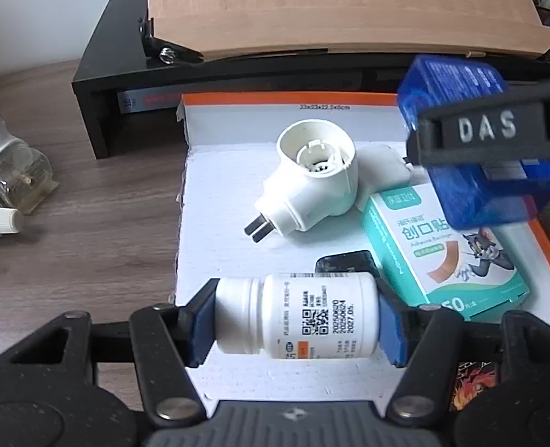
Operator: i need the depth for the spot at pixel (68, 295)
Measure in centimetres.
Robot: 23.6 centimetres
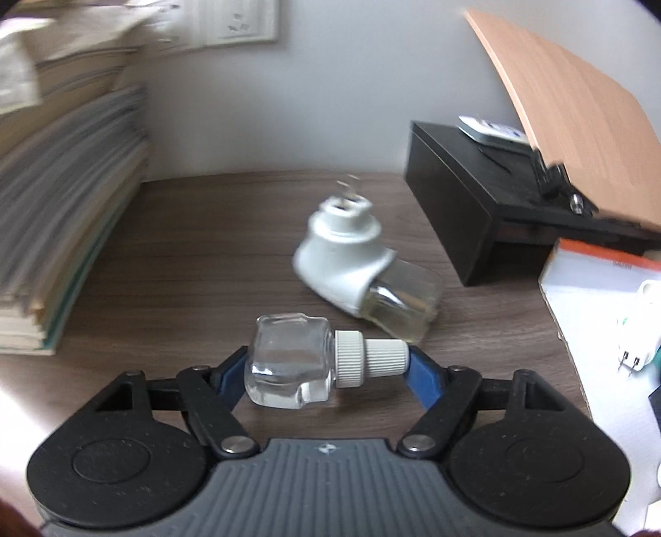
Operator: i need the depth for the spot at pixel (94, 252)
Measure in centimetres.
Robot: 23.5 centimetres
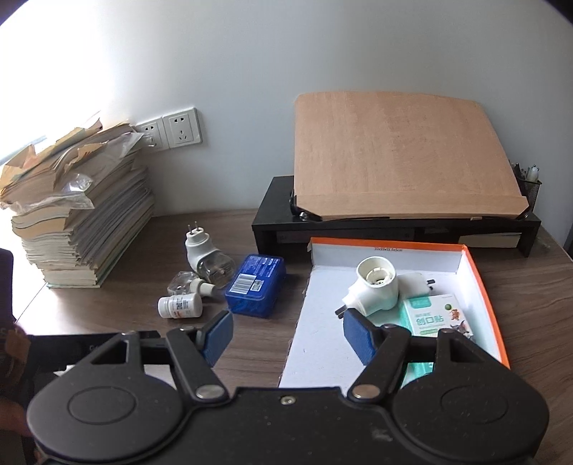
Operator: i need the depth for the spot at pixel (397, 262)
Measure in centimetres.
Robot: 36.4 centimetres
